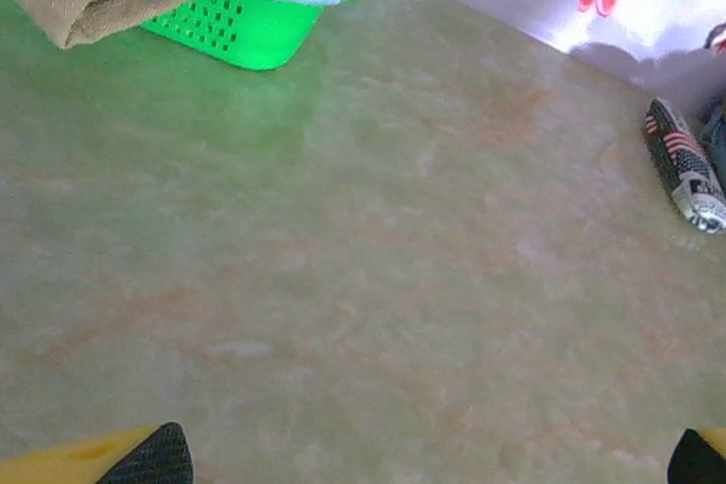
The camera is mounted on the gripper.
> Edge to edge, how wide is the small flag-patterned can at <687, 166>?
approx. 0.044 metres
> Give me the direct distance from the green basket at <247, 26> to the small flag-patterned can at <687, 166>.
approx. 0.407 metres
